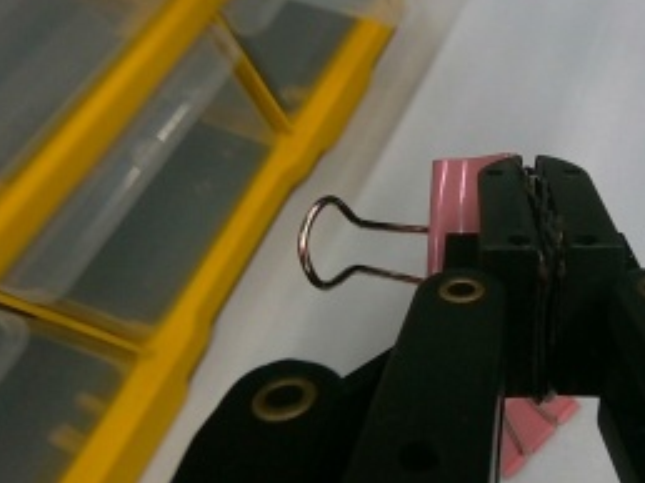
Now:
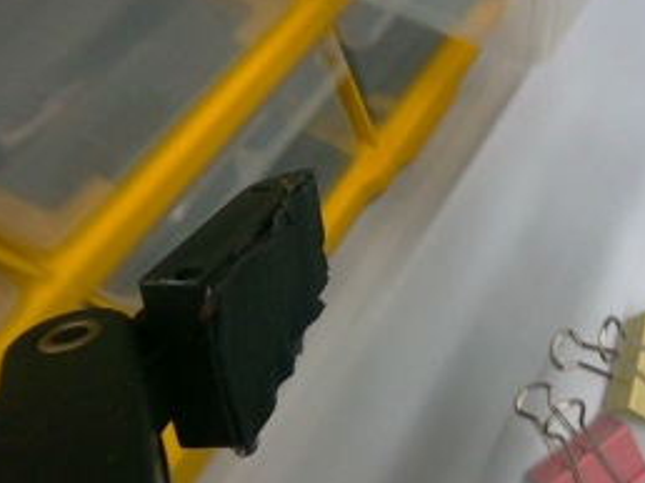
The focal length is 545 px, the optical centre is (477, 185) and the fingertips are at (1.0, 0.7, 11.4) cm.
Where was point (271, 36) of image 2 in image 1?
[153, 27]
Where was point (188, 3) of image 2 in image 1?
[70, 4]
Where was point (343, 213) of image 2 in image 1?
[265, 204]
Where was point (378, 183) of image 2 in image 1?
[299, 170]
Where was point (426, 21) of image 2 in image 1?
[325, 5]
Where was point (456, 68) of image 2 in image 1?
[368, 51]
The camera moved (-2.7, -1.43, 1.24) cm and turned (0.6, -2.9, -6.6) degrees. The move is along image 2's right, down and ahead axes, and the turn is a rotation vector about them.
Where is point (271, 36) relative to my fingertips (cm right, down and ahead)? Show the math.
In image 1: (153, 27)
Lens distortion: small
Corrected for the turn = (153, 27) rotated by (-0.6, 2.9, 6.6) degrees = (209, 4)
Disparity in x = 209 − 271 = -62 px
Pixels from centre = 209 − 477 = -268 px
Depth = (focal length × move right − pixels from centre × move ahead) / disparity = (545 × (-2.7) − (-268) × 1.24) / (-62) = (-1471.5 − (-332.32)) / (-62) = -1139.18 / (-62) = 18.4 cm
Right of the camera = (x − centre x) × depth / focal length = (271 − 477) × 18.4 / 545 = -7.0 cm
Down from the camera = (y − centre y) × depth / focal length = (36 − 185) × 18.4 / 545 = -5.0 cm
Offset = (right, down, depth) − fingertips = (-7.0, -5.0, 18.4) − (1.0, 0.7, 11.4) = (-8.0, -5.7, 7.0) cm
Would the fingertips close on that exact spot? no
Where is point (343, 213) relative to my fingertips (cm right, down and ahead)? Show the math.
In image 1: (265, 204)
Lens distortion: small
Corrected for the turn = (265, 204) rotated by (-0.6, 2.9, 6.6) degrees = (295, 187)
Disparity in x = 295 − 343 = -48 px
Pixels from centre = 295 − 477 = -182 px
Depth = (focal length × move right − pixels from centre × move ahead) / disparity = (545 × (-2.7) − (-182) × 1.24) / (-48) = (-1471.5 − (-225.68)) / (-48) = -1245.82 / (-48) = 26.0 cm
Right of the camera = (x − centre x) × depth / focal length = (343 − 477) × 26.0 / 545 = -6.4 cm
Down from the camera = (y − centre y) × depth / focal length = (213 − 185) × 26.0 / 545 = 1.3 cm
Offset = (right, down, depth) − fingertips = (-6.4, 1.3, 26.0) − (1.0, 0.7, 11.4) = (-7.4, 0.6, 14.6) cm
Would the fingertips close on that exact spot? no
